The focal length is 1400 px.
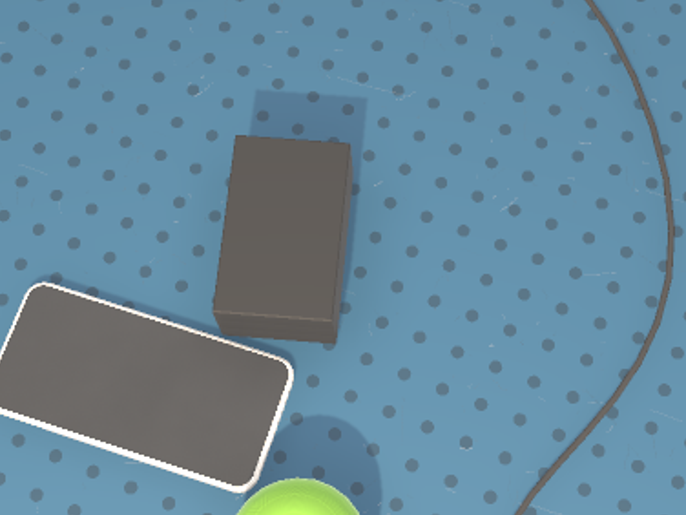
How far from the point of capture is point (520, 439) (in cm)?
70.5

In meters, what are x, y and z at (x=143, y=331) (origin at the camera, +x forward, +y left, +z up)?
(0.722, 0.102, -0.038)

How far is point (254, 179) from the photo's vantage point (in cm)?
70.8

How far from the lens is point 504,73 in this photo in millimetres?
769

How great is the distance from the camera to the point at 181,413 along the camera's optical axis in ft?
2.321

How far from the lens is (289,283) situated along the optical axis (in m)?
0.689

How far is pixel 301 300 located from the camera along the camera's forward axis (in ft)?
2.252

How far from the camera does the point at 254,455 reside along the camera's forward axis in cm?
69.9

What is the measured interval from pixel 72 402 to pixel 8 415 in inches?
1.29

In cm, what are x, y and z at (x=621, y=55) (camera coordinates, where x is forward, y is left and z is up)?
(76.6, -15.4, 11.1)

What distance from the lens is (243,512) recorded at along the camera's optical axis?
65.3 cm

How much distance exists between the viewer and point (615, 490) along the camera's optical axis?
0.695 m

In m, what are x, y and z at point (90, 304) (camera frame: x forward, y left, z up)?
(0.728, 0.130, -0.024)
